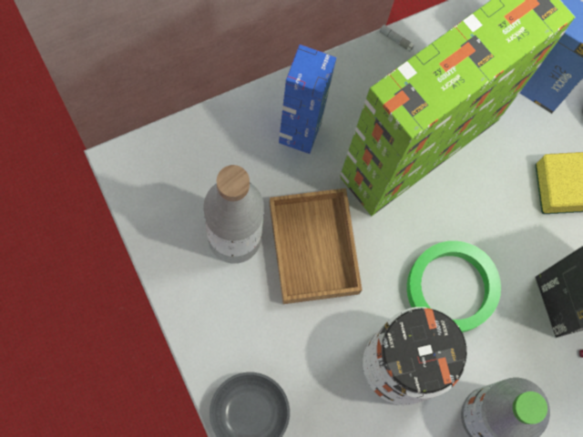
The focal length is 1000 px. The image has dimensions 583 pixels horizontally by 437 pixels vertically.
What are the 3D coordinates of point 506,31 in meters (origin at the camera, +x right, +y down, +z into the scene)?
(0.194, -0.168, 0.899)

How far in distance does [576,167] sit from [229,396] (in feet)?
1.524

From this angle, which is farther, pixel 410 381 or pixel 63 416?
pixel 63 416

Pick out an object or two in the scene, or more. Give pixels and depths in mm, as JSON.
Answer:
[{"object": "bottle", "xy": [233, 216], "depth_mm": 958}, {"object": "box", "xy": [447, 96], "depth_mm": 881}]

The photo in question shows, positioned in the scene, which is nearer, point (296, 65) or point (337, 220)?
point (296, 65)

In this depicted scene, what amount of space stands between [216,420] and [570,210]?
464 mm

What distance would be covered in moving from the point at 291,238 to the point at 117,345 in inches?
39.32

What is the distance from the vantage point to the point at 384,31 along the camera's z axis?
3.897 feet

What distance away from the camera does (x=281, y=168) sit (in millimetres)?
1150

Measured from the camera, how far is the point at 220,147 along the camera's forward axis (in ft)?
3.783

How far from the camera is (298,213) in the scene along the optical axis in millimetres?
1135

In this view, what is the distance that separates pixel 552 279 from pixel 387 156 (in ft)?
0.852

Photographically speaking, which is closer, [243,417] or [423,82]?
[423,82]

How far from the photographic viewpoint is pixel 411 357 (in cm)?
96.6

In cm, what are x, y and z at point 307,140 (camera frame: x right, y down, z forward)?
(1.8, -8.7, 111.3)

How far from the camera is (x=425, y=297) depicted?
112.2cm

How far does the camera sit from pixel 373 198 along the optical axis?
42.90 inches

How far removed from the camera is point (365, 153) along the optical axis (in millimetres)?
1009
